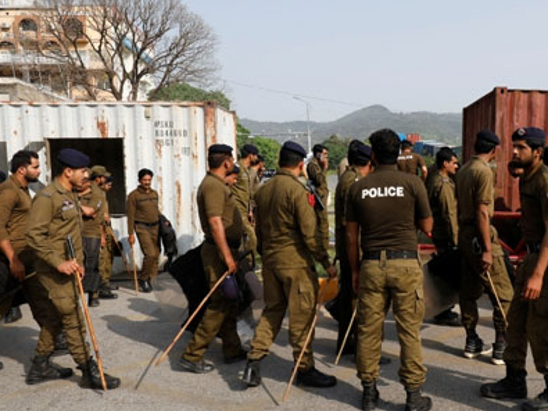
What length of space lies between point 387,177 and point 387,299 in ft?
2.83

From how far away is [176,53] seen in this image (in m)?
36.7

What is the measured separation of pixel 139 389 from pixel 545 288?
316 cm

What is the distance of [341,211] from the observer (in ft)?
14.9

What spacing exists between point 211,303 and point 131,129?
410 cm

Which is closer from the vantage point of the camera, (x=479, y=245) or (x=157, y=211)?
(x=479, y=245)

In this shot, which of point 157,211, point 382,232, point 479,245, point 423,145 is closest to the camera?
point 382,232

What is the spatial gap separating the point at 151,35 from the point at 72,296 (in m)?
34.5

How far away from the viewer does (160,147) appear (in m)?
7.84

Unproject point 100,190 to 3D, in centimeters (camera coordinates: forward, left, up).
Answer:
(714, 222, 20)

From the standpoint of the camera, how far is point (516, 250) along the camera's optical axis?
6.11 meters

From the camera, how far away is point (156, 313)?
6.54 m

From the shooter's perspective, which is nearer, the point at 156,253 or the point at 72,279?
the point at 72,279

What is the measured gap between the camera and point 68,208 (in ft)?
14.2

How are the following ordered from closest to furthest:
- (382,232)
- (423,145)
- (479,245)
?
1. (382,232)
2. (479,245)
3. (423,145)

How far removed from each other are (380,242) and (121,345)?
314cm

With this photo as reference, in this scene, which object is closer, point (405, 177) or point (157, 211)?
point (405, 177)

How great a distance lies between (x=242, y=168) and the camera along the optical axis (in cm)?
722

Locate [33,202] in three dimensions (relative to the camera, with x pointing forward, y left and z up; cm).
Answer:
(419, 178, 3)

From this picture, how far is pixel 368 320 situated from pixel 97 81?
1646 inches

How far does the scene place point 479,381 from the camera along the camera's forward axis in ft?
13.2

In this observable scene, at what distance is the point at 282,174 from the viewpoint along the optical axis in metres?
4.05

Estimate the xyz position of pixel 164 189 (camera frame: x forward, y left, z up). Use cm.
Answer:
(789, 157, 24)
